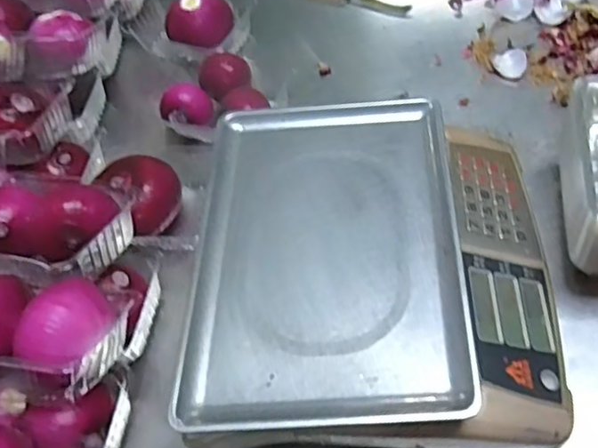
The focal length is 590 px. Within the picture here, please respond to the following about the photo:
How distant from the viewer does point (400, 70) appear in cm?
80.4

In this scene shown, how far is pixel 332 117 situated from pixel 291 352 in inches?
10.54

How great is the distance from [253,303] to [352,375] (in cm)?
11.1

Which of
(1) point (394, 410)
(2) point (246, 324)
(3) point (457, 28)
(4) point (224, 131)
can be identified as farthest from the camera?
(3) point (457, 28)

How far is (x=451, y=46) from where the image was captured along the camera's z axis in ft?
2.637

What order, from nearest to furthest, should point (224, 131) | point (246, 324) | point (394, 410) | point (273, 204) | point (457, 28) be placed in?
point (394, 410)
point (246, 324)
point (273, 204)
point (224, 131)
point (457, 28)

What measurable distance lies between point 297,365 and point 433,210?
7.46 inches

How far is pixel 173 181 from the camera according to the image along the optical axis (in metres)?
0.712

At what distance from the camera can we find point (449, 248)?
0.526 metres

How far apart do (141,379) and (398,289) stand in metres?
0.295

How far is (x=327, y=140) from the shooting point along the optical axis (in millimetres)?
633

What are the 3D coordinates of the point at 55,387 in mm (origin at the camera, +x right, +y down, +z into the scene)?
(-205, 138, 555)

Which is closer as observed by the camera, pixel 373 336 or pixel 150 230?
pixel 373 336

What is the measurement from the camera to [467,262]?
55.8 centimetres

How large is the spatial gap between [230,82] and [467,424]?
1.655 ft

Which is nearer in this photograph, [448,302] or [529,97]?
[448,302]

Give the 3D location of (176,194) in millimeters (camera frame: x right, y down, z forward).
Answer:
(-140, -37, 716)

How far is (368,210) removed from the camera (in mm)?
573

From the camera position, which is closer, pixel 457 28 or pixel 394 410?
pixel 394 410

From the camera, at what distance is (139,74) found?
0.951 m

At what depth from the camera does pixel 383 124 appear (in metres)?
0.630

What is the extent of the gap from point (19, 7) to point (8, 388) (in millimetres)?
526

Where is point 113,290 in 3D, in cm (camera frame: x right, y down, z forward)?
(-18.3, 6.4, 63.3)
